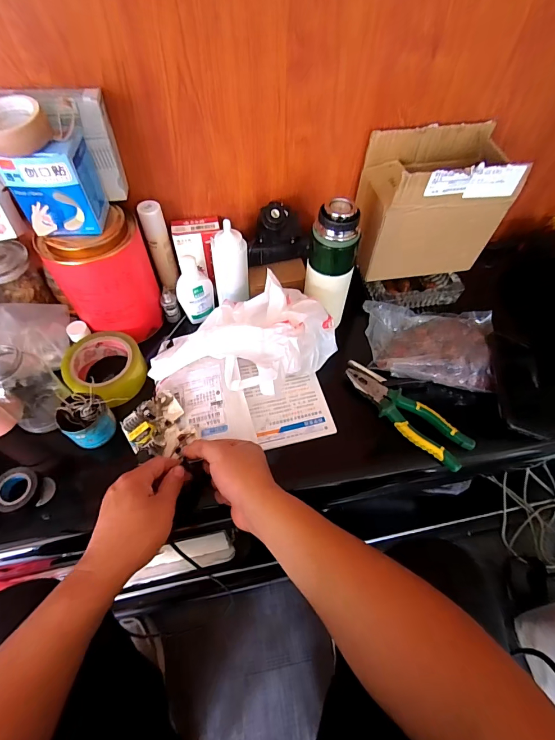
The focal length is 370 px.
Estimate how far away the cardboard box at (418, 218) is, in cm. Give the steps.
Edges: (357, 186), (523, 186)
True size across the view ≈ 25.7 cm
Apparent size = 523 − 357 = 166 px
Distance = focal length × true size / apparent size = 370 × 25.7 / 166 = 57.3 cm
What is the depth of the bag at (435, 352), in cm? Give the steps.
Edges: (367, 340), (490, 351)
True size across the view ≈ 18.8 cm
Apparent size = √((490 − 367)² + (351 − 340)²) = 123 px
Distance = focal length × true size / apparent size = 370 × 18.8 / 123 = 56.6 cm
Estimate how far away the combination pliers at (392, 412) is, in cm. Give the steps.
Edges: (349, 361), (469, 450)
True size across the view ≈ 21.0 cm
Apparent size = √((469 − 349)² + (450 − 361)²) = 149 px
Distance = focal length × true size / apparent size = 370 × 21.0 / 149 = 52.1 cm
